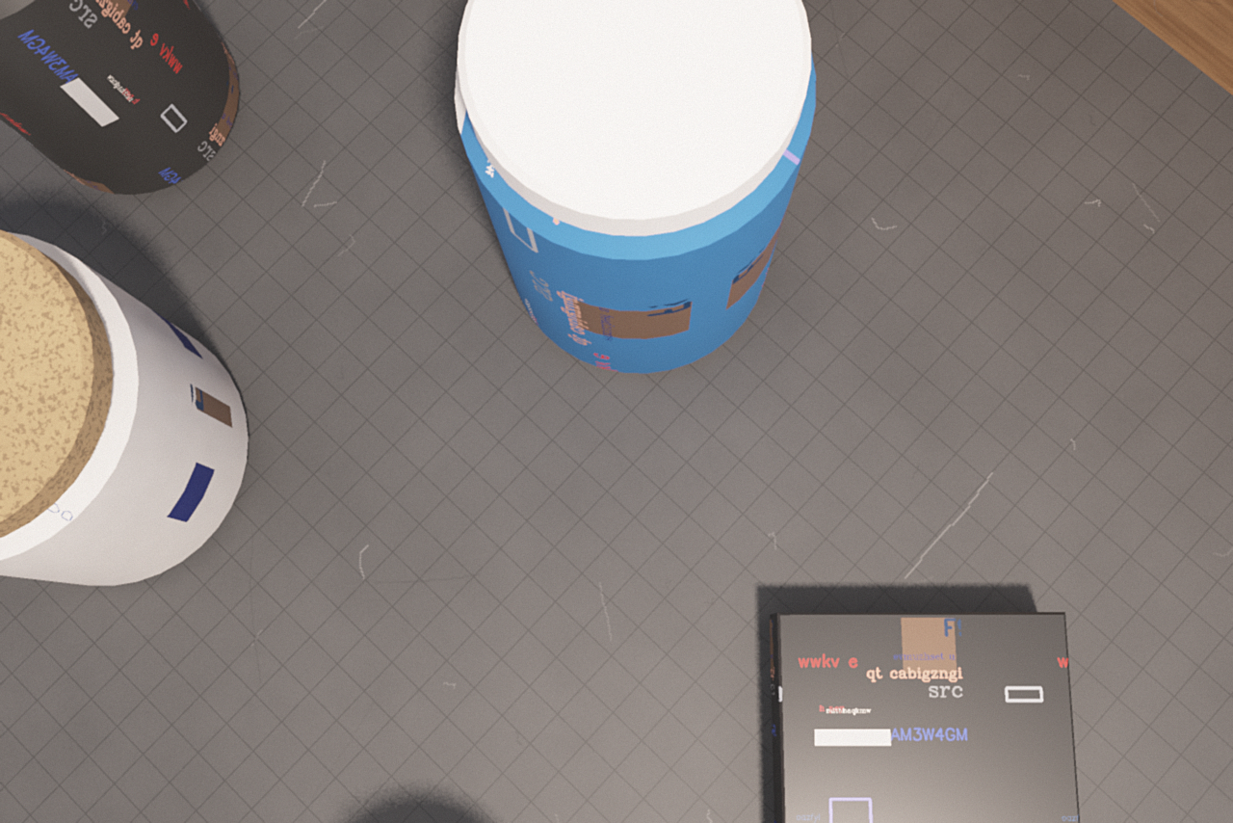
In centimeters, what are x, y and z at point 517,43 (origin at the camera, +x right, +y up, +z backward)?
(-2.2, 8.3, -27.6)

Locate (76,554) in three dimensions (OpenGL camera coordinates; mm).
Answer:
(-147, -39, -333)

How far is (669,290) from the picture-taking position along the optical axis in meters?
0.31

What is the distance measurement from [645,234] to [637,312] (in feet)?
0.18

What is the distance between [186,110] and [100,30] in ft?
0.19

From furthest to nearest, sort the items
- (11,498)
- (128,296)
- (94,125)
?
(94,125) > (128,296) > (11,498)

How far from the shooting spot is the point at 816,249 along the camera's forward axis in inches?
16.40

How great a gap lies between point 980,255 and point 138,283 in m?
0.29

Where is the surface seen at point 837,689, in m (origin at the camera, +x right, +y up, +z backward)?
(0.065, -0.082, -0.363)

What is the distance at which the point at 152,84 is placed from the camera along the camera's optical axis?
0.37m

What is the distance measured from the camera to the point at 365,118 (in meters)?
0.43

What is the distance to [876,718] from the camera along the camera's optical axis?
0.36 m

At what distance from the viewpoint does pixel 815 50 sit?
0.43 m

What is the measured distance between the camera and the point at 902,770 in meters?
0.36

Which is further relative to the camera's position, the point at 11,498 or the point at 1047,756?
the point at 1047,756

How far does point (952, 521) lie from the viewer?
0.40 m

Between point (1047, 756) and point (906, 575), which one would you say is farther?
point (906, 575)

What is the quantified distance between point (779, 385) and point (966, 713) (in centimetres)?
11.9

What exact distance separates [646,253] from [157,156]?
200 millimetres

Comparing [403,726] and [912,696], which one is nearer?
[912,696]

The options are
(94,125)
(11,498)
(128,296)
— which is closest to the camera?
(11,498)

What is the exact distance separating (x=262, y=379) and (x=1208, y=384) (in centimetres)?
31.4

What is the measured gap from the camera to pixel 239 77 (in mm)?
434
